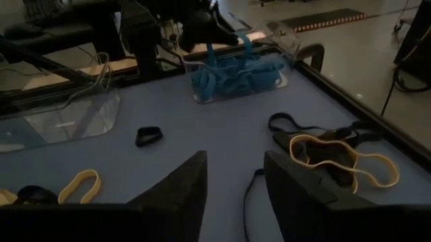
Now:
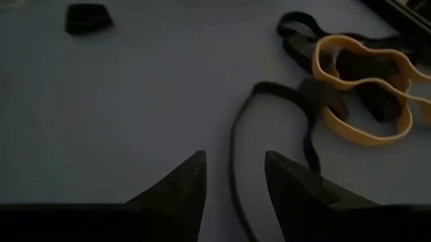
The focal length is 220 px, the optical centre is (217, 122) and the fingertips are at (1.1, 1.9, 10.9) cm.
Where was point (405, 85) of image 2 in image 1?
[352, 161]
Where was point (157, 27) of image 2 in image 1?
[190, 135]
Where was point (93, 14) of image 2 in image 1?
[152, 132]
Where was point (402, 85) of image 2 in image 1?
[350, 162]
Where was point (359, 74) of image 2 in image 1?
[321, 157]
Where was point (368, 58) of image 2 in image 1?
[324, 147]
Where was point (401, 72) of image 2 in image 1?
[349, 153]
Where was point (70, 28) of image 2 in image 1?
[138, 143]
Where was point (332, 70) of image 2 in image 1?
[304, 156]
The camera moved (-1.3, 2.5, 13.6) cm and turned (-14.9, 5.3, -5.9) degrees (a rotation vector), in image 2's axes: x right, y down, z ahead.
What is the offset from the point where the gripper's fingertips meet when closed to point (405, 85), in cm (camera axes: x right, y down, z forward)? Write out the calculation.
Match in image 1: (352, 161)
Lens distortion: small
With the camera's turn undone = (352, 161) rotated by (14.9, -5.3, 5.9) degrees = (322, 115)
Parallax in x = 322 - 405 = -83 px
Pixels from centre = 322 - 217 = 105 px
Depth = (focal length * move right - pixels from centre * move ahead) / parallax = (220 * (-1.3) - 105 * 13.6) / (-83) = (-286 - 1428) / (-83) = -1714 / (-83) = 20.7 cm
Right of the camera ≈ 17.9 cm
Down from the camera ≈ -3.6 cm
From the fingertips = (right, down, depth) - fingertips = (17.9, -3.6, 20.7) - (1.1, 1.9, 10.9) = (16.8, -5.5, 9.8) cm
Between the fingers? no
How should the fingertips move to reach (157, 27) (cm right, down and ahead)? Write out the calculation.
Match in image 1: (190, 135)
Lens distortion: small
With the camera's turn undone = (190, 135) rotated by (14.9, -5.3, 5.9) degrees = (170, 73)
Parallax in y = 73 - 27 = 46 px
Pixels from centre = 73 - 122 = -49 px
Depth = (focal length * move down - pixels from centre * move ahead) / parallax = (220 * 2.5 - (-49) * 13.6) / 46 = (550 - (-666.4)) / 46 = 1216.4 / 46 = 26.4 cm
Right of the camera ≈ -7.3 cm
Down from the camera ≈ -11.6 cm
From the fingertips = (right, down, depth) - fingertips = (-7.3, -11.6, 26.4) - (1.1, 1.9, 10.9) = (-8.4, -13.5, 15.5) cm
Between the fingers? no
